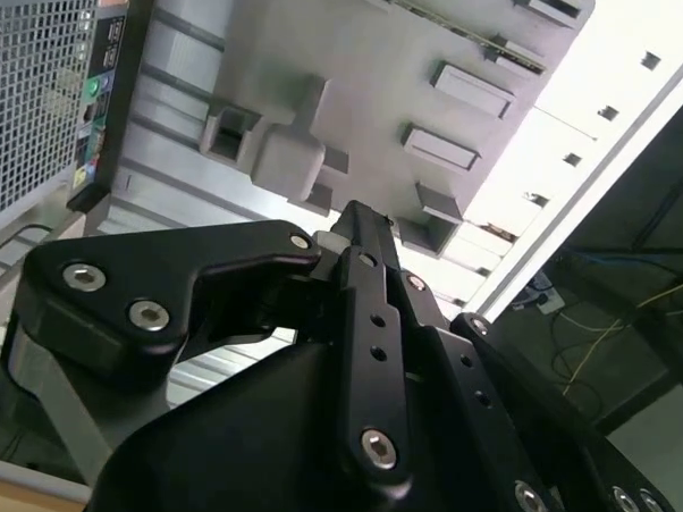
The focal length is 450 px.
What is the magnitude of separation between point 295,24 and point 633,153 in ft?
0.888

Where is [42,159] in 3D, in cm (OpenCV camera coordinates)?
(-17.7, -5.7, 25.9)

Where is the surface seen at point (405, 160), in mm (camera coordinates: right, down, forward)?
(49, -73, 346)

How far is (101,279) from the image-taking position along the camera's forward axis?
75 mm

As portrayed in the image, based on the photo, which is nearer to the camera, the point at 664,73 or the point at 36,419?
the point at 36,419

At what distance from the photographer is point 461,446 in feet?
0.252

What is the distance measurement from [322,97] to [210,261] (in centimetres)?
25.6

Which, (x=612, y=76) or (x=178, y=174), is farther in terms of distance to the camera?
(x=178, y=174)

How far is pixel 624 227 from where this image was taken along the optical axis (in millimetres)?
1240

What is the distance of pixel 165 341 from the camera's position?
0.234 ft

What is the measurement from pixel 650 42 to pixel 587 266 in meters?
1.134

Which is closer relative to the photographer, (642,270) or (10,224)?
(10,224)

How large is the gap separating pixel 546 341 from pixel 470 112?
4.498ft

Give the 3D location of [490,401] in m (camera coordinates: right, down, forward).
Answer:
(0.029, 0.028, 0.087)

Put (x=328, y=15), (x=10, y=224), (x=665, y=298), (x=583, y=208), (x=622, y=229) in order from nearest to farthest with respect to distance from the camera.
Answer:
(x=10, y=224) → (x=328, y=15) → (x=583, y=208) → (x=622, y=229) → (x=665, y=298)

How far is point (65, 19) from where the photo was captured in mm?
224

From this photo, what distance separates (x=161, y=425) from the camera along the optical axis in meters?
0.062

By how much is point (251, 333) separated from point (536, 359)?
163.3 centimetres

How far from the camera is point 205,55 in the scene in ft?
1.033

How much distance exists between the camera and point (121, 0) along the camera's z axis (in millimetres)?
271

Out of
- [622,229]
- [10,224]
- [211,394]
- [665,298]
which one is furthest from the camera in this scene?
[665,298]

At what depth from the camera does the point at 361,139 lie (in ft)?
1.107

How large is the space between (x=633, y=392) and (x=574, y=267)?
2.133 ft
